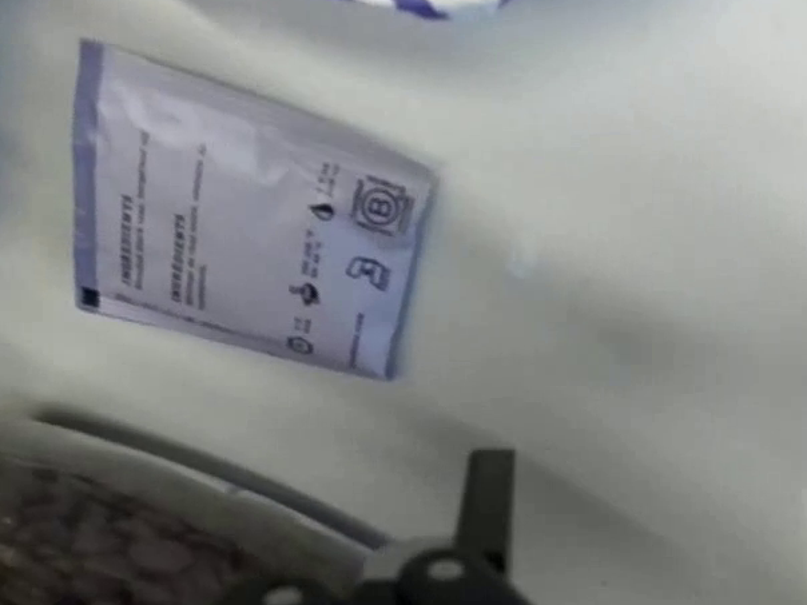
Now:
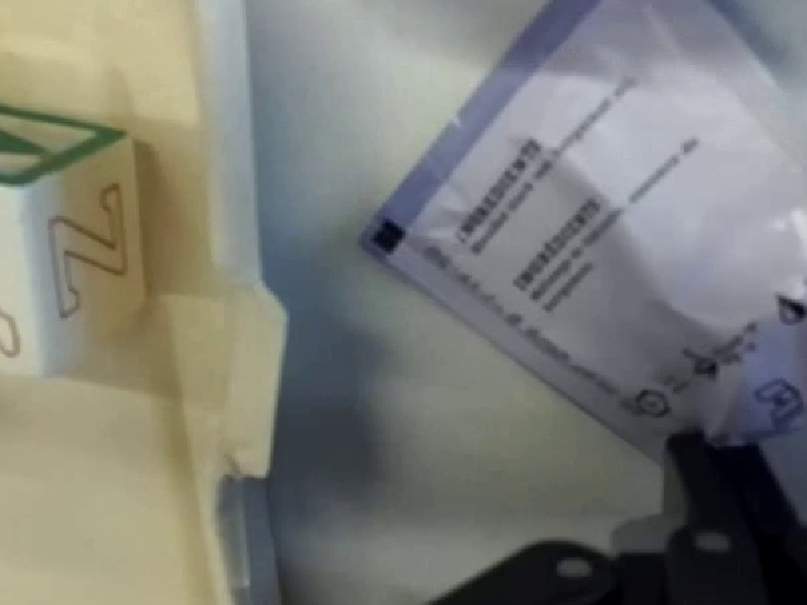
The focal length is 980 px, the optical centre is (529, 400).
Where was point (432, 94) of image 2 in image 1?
out of view
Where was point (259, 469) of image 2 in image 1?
out of view
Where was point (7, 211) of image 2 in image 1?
out of view
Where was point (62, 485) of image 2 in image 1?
out of view
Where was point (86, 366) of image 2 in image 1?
out of view
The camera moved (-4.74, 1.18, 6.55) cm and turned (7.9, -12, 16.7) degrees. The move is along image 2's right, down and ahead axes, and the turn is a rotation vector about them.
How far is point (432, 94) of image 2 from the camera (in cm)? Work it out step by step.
Match in image 1: out of view, so can't triangulate
Depth by eye ≈ 15.0 cm
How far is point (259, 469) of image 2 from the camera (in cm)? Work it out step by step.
Match in image 1: out of view, so can't triangulate
Depth by eye ≈ 14.7 cm
